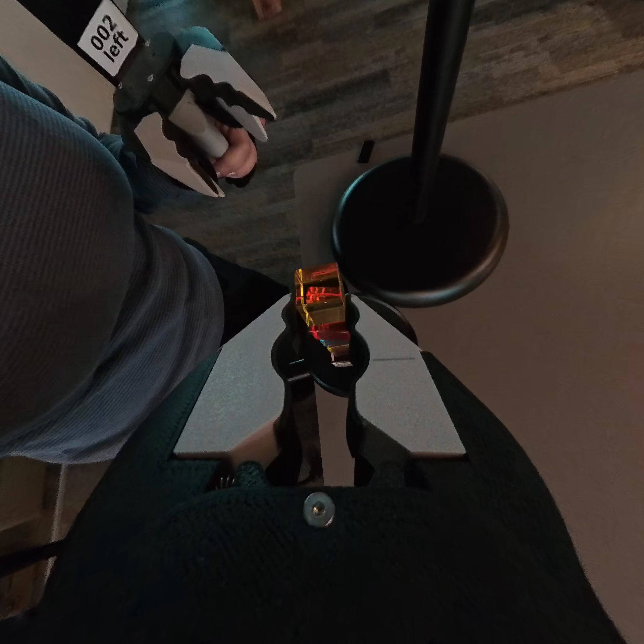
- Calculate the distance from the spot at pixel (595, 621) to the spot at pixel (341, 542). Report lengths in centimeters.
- About 3.9 cm apart.
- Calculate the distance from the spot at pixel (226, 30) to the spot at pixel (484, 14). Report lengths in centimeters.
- About 179.3 cm apart.
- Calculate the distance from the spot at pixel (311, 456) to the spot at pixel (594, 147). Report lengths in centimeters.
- About 118.2 cm apart.
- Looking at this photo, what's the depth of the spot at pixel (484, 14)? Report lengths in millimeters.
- I'd say 1559 mm.
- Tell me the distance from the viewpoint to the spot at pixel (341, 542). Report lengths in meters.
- 0.046 m from the camera.
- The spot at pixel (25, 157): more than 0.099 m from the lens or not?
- yes
